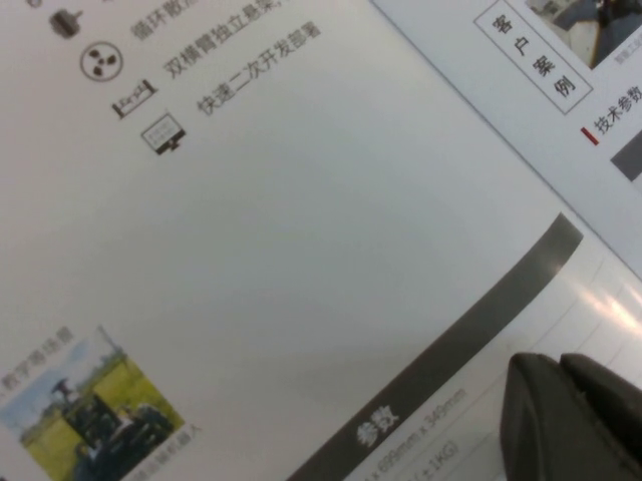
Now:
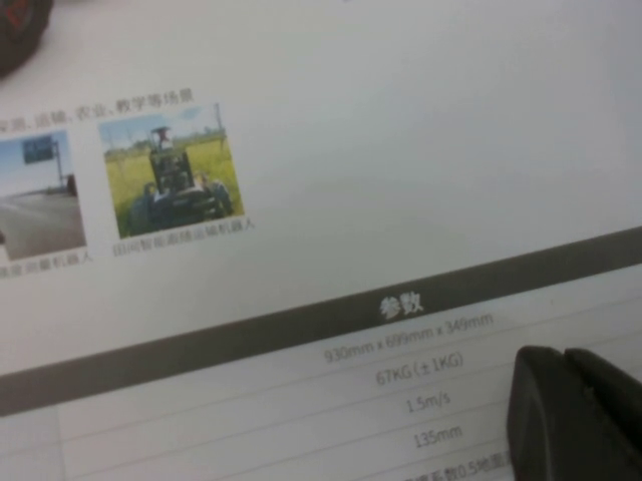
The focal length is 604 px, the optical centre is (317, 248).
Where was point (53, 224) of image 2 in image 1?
out of view
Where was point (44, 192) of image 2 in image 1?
out of view
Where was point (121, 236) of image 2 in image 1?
out of view
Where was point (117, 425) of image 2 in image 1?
out of view
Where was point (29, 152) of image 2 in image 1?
out of view
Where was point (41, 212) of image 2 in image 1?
out of view
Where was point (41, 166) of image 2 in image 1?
out of view
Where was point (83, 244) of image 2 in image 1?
out of view
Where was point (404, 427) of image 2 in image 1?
out of view
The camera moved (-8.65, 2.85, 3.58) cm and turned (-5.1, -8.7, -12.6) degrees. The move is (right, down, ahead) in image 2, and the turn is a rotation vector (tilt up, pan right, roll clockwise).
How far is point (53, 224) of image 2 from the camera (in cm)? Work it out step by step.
In image 1: out of view, so can't triangulate
Estimated depth ≈ 13.0 cm
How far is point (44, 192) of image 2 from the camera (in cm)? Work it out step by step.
In image 1: out of view, so can't triangulate
Estimated depth ≈ 13.0 cm
